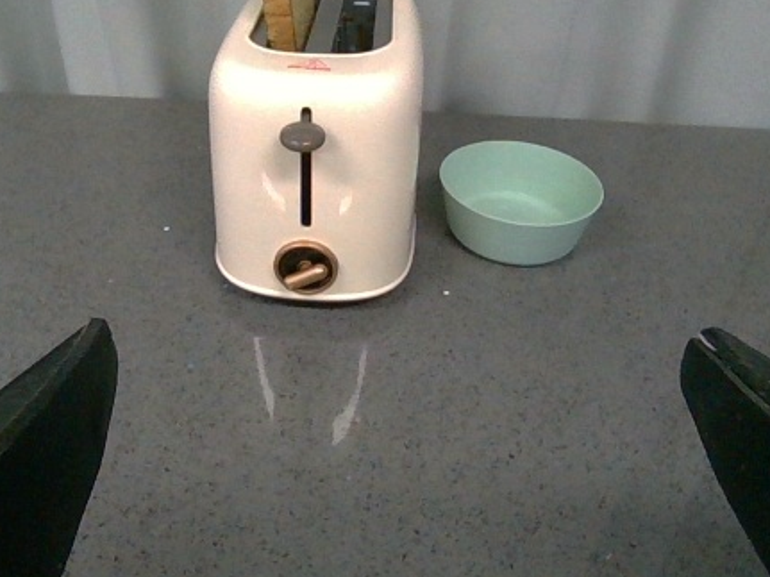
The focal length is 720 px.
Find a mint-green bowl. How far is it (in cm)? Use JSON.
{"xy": [522, 199], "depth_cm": 58.6}
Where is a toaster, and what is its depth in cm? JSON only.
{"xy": [317, 127], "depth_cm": 38.3}
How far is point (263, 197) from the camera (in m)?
0.422
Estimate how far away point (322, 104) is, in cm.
38.9
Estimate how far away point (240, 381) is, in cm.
41.8
